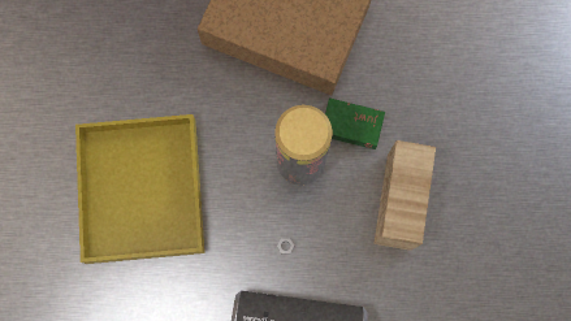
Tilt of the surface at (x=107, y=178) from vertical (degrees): 90
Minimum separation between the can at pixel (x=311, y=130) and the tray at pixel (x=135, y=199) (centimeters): 9
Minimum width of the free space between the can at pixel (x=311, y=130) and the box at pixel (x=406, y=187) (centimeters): 7
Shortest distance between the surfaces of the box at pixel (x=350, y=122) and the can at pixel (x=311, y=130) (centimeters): 1
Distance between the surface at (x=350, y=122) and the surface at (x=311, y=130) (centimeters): 13
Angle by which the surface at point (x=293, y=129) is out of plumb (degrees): 90
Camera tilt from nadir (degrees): 12
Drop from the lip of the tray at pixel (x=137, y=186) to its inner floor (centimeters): 2
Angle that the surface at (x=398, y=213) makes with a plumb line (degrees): 90
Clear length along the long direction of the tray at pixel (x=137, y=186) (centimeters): 14
